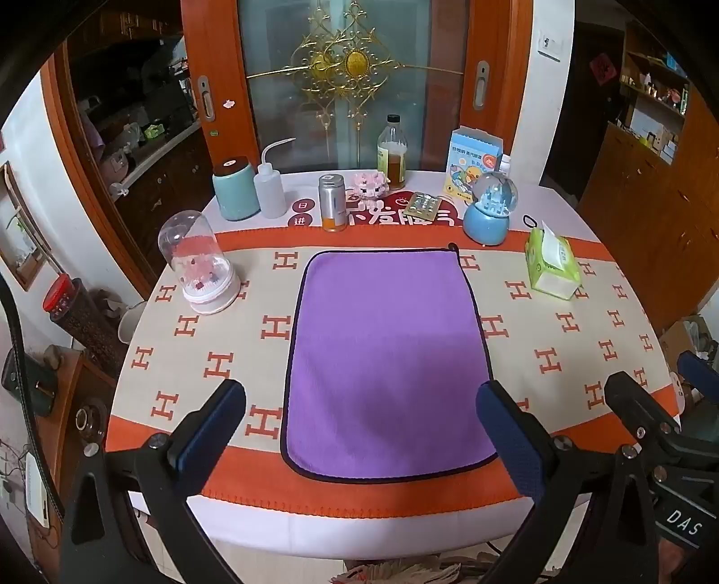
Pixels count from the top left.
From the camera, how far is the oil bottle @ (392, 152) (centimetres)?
about 59 centimetres
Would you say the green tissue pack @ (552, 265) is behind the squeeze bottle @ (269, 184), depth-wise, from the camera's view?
nope
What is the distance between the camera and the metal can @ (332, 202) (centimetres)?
about 51 centimetres
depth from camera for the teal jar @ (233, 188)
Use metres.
about 0.54 metres
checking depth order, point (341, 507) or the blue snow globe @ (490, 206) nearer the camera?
point (341, 507)
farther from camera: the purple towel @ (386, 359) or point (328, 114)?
point (328, 114)
